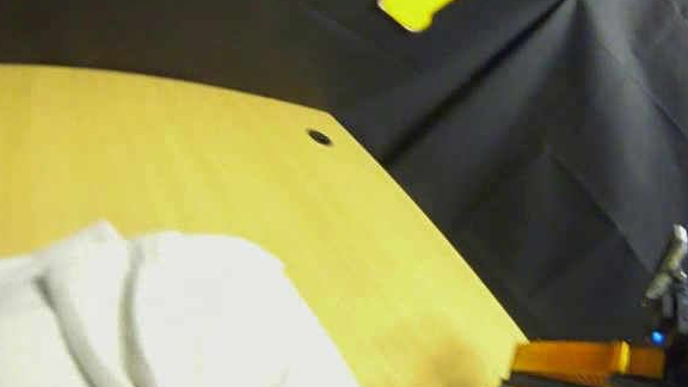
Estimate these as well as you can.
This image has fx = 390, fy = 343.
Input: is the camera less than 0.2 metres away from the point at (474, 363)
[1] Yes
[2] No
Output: 2
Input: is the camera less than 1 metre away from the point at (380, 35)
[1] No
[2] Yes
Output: 2
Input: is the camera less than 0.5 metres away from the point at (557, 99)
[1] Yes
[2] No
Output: 2
